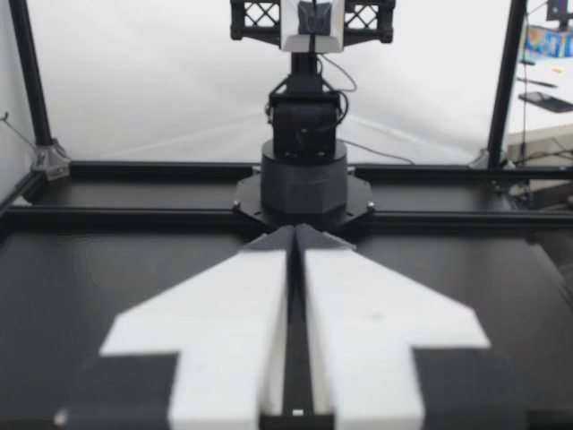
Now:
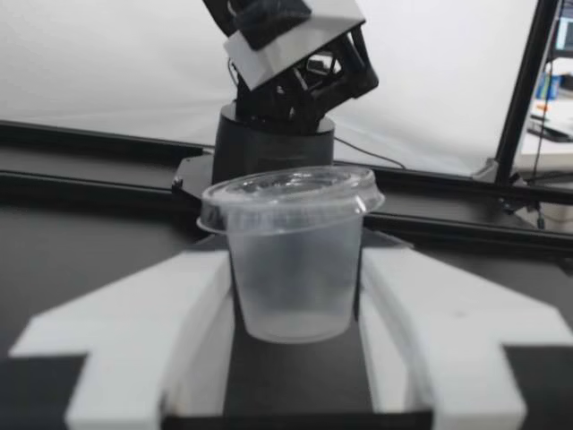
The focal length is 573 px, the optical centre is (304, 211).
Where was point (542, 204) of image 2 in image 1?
[531, 181]
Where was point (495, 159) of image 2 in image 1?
[486, 149]
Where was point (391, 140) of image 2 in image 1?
[404, 137]
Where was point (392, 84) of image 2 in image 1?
[400, 93]
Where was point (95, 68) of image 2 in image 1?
[164, 107]
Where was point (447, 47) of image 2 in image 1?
[440, 60]
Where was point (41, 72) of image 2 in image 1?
[125, 115]
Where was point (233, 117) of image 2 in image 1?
[272, 155]
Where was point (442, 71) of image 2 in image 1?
[439, 79]
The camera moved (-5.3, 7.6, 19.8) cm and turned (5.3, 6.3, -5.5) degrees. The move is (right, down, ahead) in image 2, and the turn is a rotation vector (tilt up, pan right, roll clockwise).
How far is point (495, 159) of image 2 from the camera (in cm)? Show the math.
Same point in image 1: (486, 149)
Lens distortion: small
Without the rotation = (486, 149) rotated by (-5.3, -6.3, 5.5) degrees = (421, 217)
Parallax in x = 421 − 495 = -74 px
Pixels from centre = 421 − 304 = 117 px
Depth = (focal length × move right − pixels from centre × move ahead) / parallax = (573 × (-5.3) − 117 × 19.8) / (-74) = (-3036.9 − 2316.6) / (-74) = -5353.5 / (-74) = 72.3 cm
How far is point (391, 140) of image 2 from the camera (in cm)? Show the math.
Same point in image 1: (404, 137)
Lens distortion: small
Without the rotation = (404, 137) rotated by (-5.3, -6.3, 5.5) degrees = (344, 198)
Parallax in y = 198 − 140 = 58 px
Pixels from centre = 198 − 211 = -13 px
Depth = (focal length × move down − pixels from centre × move ahead) / parallax = (573 × 7.6 − (-13) × 19.8) / 58 = (4354.8 − (-257.4)) / 58 = 4612.2 / 58 = 79.5 cm
